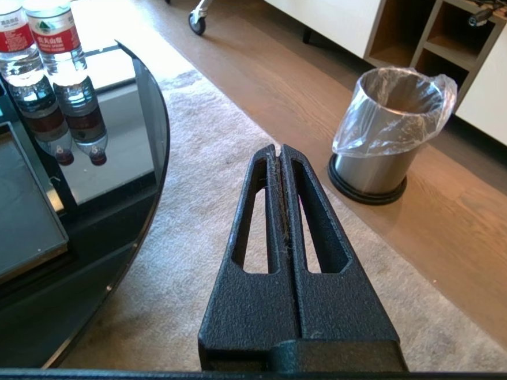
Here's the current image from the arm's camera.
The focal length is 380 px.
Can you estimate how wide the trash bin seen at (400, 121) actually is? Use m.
The trash bin seen at (400, 121): about 0.182 m.
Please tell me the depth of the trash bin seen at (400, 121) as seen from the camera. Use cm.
Maybe 82.4 cm.
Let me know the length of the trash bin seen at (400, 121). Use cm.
36.2 cm, roughly.
